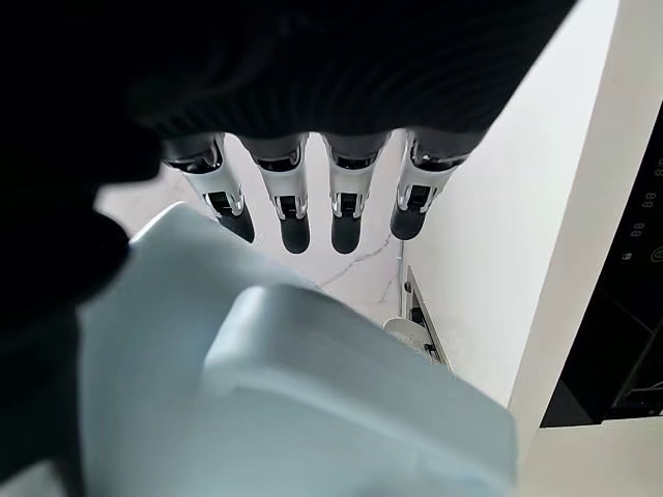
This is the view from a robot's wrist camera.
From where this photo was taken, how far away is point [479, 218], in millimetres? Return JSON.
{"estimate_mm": 398}
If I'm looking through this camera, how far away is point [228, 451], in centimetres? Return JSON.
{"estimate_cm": 10.0}
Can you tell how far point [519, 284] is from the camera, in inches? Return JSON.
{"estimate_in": 12.5}
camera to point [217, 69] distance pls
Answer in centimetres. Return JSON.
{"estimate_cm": 5.2}
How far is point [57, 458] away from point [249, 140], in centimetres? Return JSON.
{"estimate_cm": 9.6}
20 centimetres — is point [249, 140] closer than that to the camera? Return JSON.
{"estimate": true}
